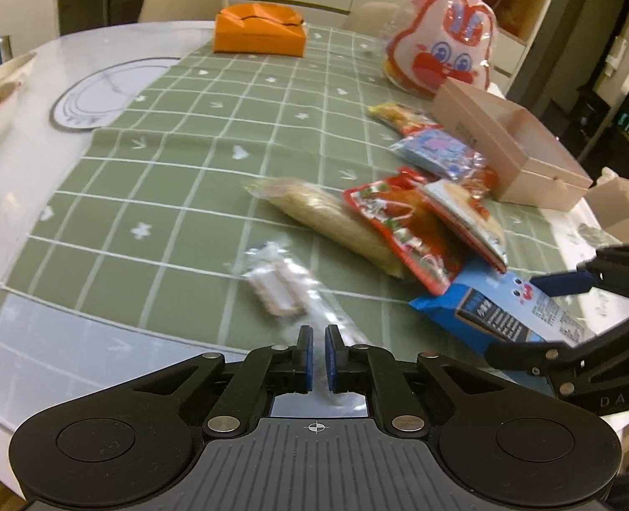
The distance from the green checked cloth @ column 181, row 157 to the long beige packet @ column 327, row 220 is 146 millimetres.
From where the picture was taken, the green checked cloth @ column 181, row 157 is about 249 millimetres away.
Of the point at column 235, row 434 and the long beige packet @ column 327, row 220, the one in front from the camera's view is the point at column 235, row 434.
Depth comparison of the point at column 386, row 244 and the point at column 179, row 318: the farther is the point at column 386, row 244.
As the crow flies, the point at column 556, row 329 to the point at column 386, row 244 is 134 millimetres.
